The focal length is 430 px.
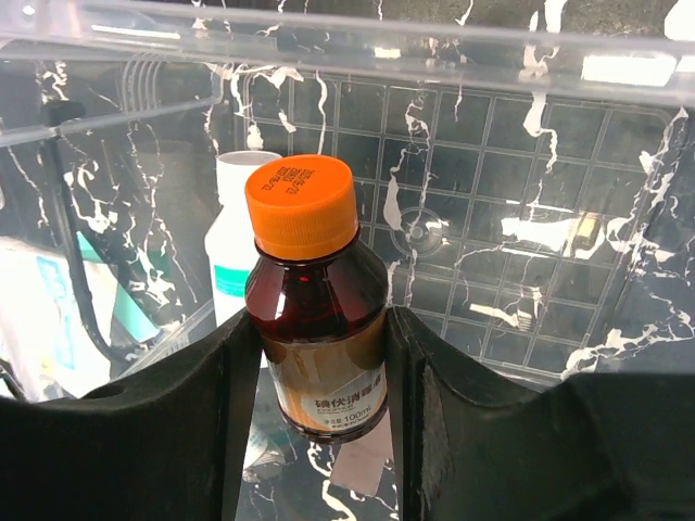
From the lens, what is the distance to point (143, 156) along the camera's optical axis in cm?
23.0

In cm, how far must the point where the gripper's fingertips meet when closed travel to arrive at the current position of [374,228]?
7.5

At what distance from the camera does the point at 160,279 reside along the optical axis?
26.5 cm

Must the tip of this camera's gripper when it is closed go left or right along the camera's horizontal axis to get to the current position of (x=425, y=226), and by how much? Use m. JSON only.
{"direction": "right", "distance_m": 0.045}

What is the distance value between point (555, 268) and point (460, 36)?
0.360 feet

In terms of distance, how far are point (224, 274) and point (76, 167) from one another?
0.428 ft

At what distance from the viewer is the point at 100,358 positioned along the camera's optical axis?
0.261 meters

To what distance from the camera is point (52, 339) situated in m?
0.267

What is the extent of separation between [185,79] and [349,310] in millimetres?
157

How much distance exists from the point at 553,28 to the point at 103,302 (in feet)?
0.874

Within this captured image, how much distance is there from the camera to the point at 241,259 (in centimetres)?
18.8

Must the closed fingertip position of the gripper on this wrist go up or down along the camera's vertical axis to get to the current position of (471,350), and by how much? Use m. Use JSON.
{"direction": "down", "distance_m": 0.029}

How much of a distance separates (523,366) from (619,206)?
93 millimetres

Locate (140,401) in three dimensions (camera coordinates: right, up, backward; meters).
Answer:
(-0.032, -0.021, -0.066)

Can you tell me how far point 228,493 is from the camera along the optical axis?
0.099 meters

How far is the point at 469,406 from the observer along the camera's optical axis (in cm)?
5.6

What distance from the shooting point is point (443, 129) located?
18.4cm

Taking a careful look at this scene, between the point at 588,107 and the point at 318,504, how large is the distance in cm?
31.0

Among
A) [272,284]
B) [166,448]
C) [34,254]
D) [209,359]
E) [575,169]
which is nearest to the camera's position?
[166,448]

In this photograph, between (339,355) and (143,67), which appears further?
(143,67)

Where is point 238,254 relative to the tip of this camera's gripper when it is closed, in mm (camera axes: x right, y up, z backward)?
(-40, 21, -40)

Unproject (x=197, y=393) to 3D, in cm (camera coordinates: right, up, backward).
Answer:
(-2.8, -2.4, -7.8)

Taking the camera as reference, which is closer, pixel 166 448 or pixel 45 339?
pixel 166 448

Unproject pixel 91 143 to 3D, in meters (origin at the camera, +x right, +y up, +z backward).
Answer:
(-0.143, 0.067, -0.235)

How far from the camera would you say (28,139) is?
0.806 feet

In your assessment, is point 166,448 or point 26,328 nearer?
point 166,448

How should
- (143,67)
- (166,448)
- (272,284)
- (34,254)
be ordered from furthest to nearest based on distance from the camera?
(34,254)
(143,67)
(272,284)
(166,448)
